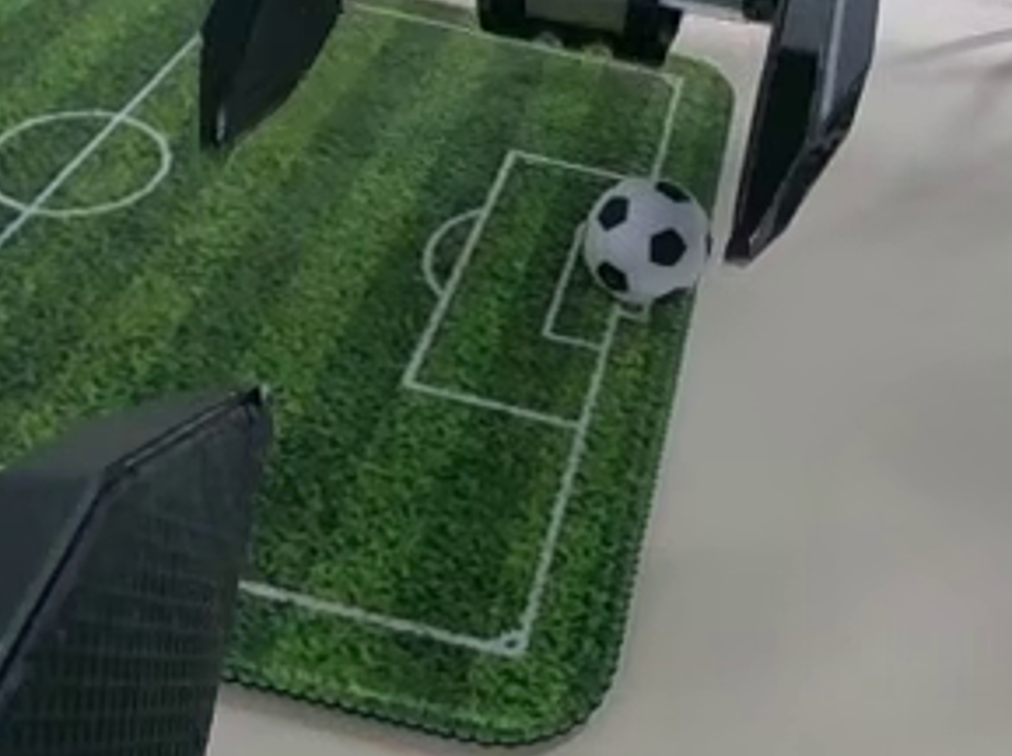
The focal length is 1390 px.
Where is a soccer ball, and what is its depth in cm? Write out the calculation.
Pixel: (646, 236)
Opposite edges: (646, 176), (646, 306)
Size in the image = 306 − 176 = 130 px
True size ≈ 2.5 cm
Distance = focal length × true size / size in the image = 1390 × 2.5 / 130 = 26.7 cm
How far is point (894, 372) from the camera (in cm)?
25.1
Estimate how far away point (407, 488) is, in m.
0.207
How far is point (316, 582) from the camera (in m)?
0.191
